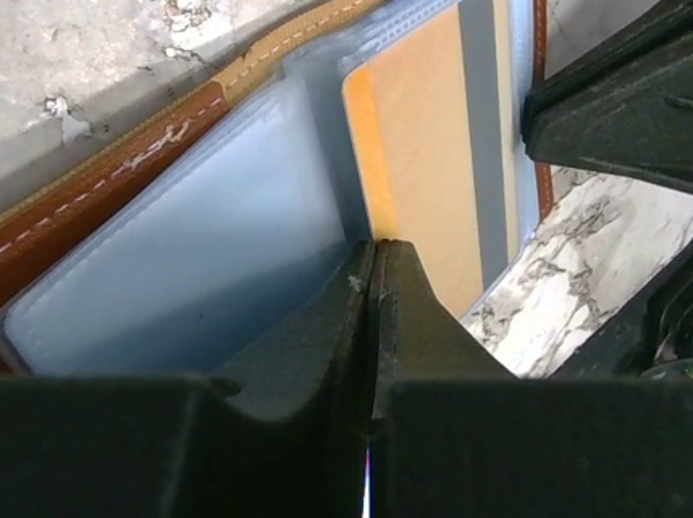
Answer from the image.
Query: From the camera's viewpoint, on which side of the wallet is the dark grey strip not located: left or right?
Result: left
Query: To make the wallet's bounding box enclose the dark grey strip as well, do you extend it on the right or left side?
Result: right
